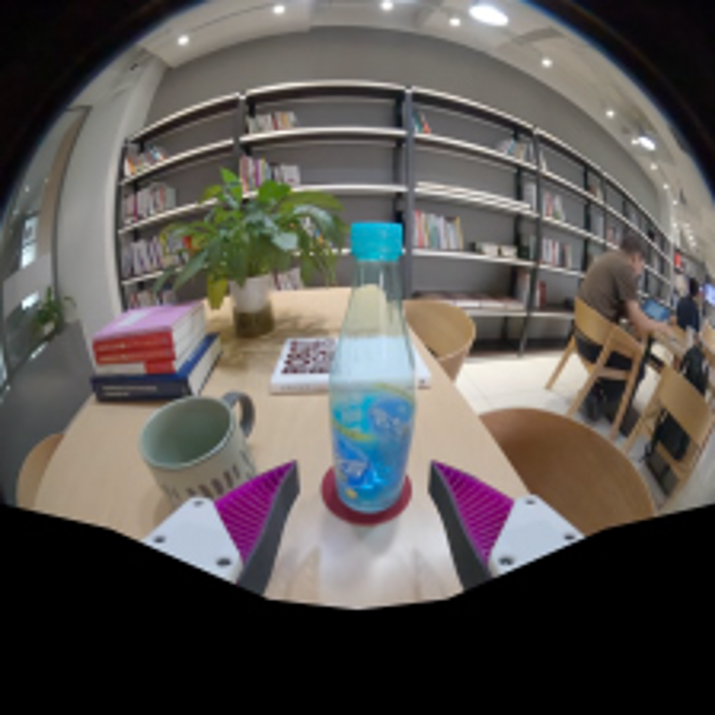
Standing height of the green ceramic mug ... 9.2 cm.
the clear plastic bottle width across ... 5.0 cm.
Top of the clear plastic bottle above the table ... 22.7 cm.
